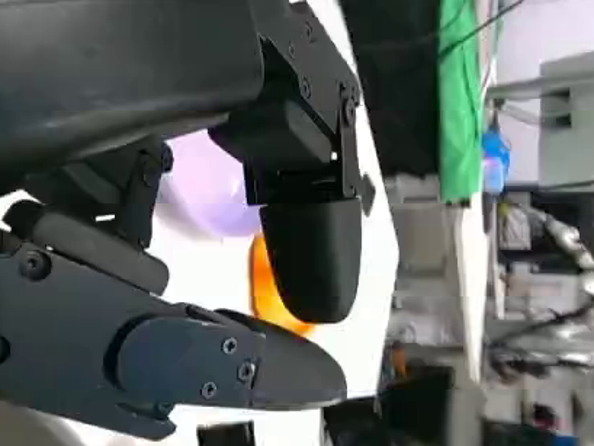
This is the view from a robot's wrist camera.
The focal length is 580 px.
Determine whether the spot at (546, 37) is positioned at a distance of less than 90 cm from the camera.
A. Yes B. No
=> B
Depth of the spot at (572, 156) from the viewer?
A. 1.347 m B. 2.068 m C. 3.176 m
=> A
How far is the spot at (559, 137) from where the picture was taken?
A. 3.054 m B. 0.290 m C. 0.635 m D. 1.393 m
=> D
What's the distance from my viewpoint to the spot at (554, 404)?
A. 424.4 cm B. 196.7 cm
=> A
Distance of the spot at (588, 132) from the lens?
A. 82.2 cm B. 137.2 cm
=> B
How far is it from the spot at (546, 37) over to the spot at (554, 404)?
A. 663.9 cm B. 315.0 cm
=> B
